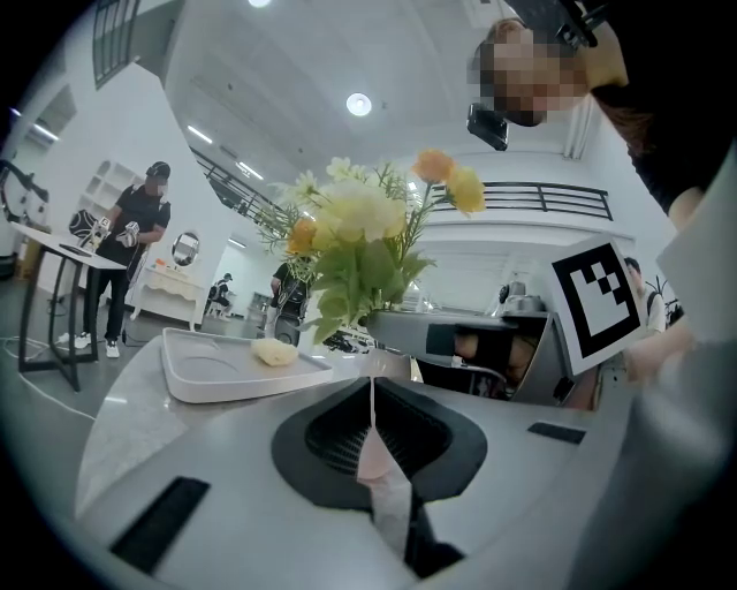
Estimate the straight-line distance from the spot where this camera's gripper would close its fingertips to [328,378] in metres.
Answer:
0.297

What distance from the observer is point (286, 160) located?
16.260 feet

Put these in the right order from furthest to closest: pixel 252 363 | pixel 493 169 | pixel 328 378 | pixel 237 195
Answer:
pixel 237 195 > pixel 493 169 > pixel 328 378 > pixel 252 363

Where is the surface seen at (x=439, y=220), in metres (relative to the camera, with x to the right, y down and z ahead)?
(1.042, -1.106, 2.423)

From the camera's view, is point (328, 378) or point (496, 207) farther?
point (496, 207)

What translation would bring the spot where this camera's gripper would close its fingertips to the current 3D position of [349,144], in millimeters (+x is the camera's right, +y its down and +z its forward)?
(-611, -4349, 3982)

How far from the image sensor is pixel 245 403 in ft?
0.576

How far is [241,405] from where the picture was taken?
169 mm

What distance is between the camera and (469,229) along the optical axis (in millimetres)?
2224

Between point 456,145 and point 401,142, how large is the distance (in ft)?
4.471

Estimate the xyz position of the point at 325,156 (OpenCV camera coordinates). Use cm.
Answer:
(-145.5, -443.8, 466.3)

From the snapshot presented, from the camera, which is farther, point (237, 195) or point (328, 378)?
point (237, 195)

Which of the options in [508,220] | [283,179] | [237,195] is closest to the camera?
[508,220]

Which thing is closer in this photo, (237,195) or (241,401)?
(241,401)

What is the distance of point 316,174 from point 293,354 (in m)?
6.867

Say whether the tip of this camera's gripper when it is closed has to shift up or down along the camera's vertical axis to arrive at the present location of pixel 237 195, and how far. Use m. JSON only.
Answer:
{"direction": "up", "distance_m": 2.748}

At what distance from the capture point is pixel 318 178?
536.9 cm

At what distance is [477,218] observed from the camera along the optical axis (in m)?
2.125

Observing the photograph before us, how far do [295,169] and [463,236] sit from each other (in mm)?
6300

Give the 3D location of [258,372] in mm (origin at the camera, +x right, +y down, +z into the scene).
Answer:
(-193, 137, 255)

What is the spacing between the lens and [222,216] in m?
2.482

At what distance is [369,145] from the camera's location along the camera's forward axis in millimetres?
3917

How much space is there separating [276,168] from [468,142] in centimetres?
634.3

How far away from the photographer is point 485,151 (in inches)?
107.76

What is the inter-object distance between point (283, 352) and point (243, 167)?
8427 mm

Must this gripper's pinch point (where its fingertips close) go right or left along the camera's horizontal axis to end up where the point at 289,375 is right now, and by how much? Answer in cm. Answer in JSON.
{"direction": "left", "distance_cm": 16.4}

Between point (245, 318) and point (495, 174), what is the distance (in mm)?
7843
